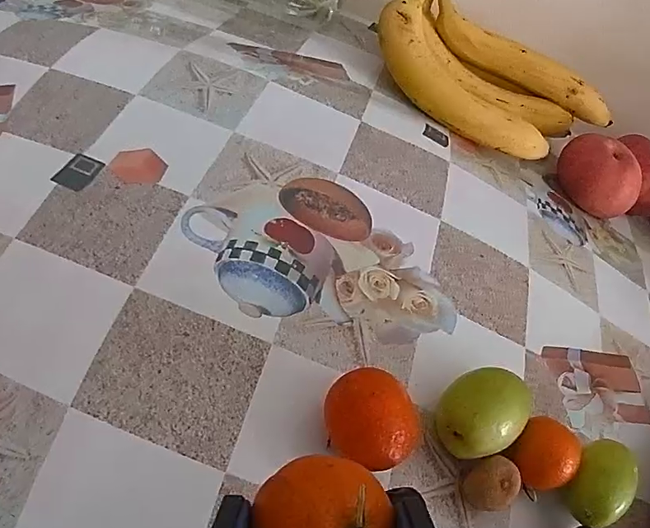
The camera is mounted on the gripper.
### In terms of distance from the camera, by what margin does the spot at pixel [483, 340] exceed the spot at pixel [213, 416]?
The spot at pixel [483, 340] is farther by 7.2 cm.

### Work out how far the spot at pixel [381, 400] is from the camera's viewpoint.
The spot at pixel [381, 400] sits about 17.9 cm away.

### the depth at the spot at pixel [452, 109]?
It's 36.4 cm away.

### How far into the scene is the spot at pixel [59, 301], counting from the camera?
Looks like 19.6 cm.

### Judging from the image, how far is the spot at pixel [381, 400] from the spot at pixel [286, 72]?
Around 25.7 cm.

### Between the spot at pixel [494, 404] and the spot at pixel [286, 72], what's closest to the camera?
Pretty sure it's the spot at pixel [494, 404].

